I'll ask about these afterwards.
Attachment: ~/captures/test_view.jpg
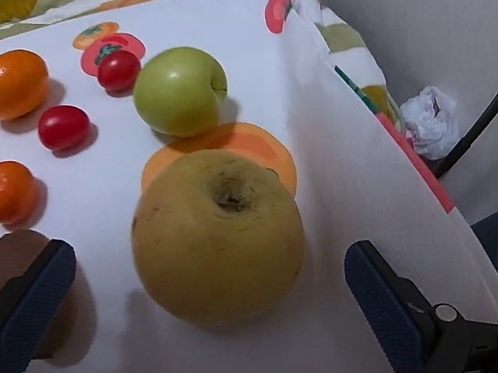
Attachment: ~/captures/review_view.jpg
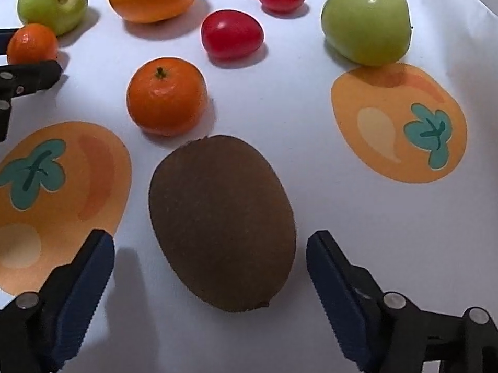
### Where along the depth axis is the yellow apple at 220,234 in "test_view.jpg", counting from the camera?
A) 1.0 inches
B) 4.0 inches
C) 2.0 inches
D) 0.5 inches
B

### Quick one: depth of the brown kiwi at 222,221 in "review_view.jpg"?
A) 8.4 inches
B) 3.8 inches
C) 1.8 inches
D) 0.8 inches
B

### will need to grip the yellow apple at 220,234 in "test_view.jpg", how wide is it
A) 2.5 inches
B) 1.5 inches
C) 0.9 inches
A

